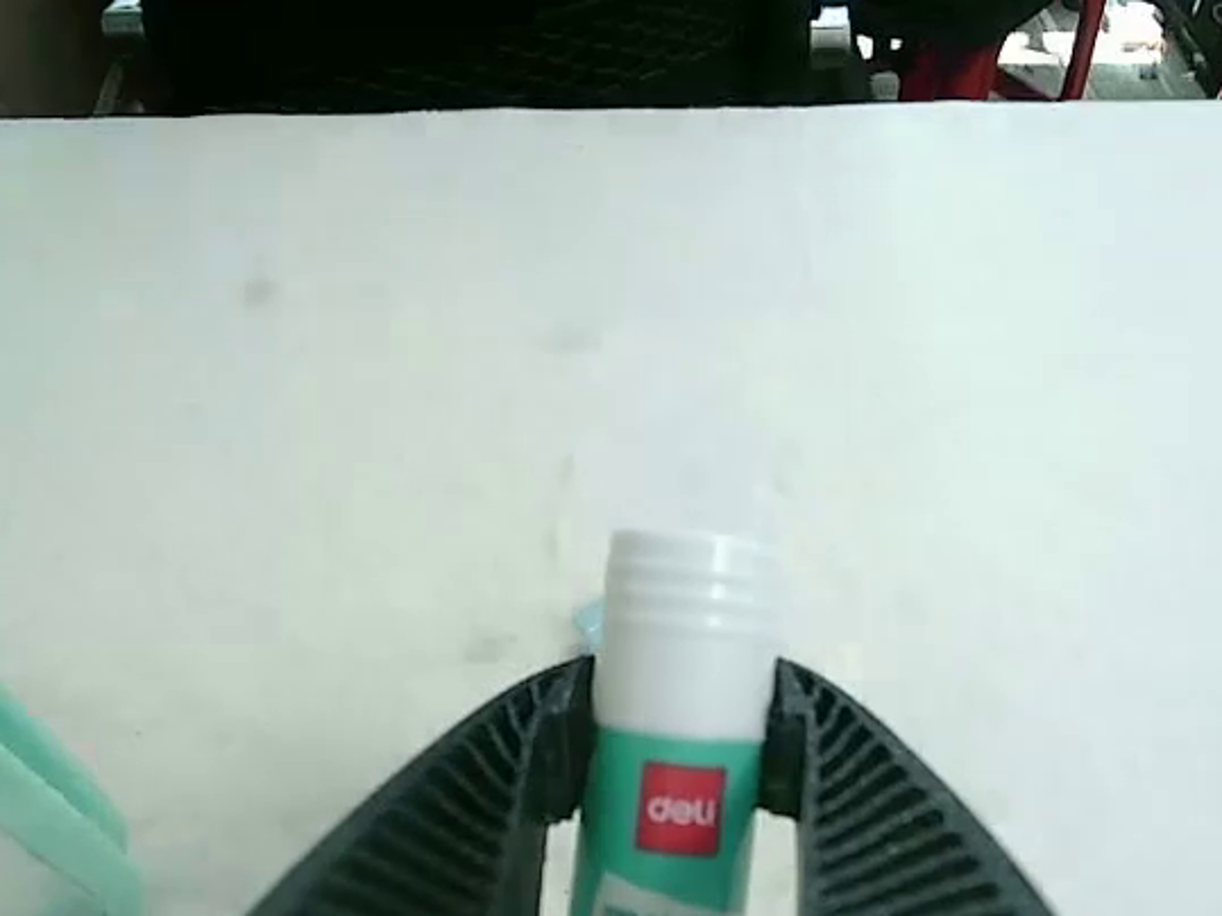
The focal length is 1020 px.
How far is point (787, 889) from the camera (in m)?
0.240
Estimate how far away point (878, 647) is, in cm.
28.8
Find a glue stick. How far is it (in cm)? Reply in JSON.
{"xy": [683, 738], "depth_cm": 12.2}
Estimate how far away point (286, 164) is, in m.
0.404
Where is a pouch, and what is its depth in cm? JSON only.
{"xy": [23, 896], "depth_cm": 23.5}
